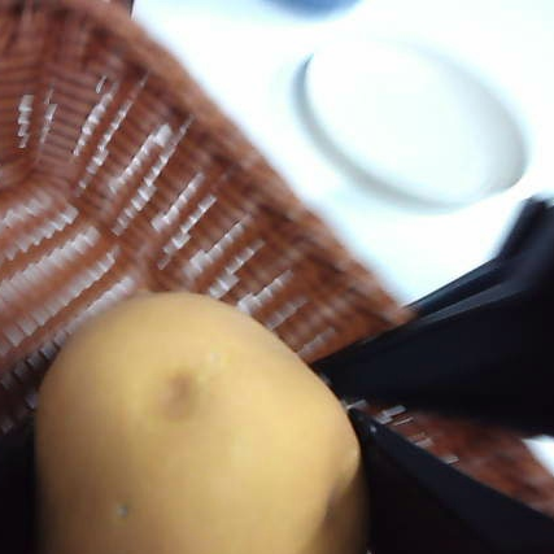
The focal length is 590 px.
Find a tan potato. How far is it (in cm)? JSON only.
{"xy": [203, 492], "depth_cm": 8.4}
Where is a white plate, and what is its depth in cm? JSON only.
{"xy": [361, 100], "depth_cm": 51.9}
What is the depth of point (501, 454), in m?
0.20
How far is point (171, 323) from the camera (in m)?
0.10
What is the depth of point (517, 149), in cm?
53.2
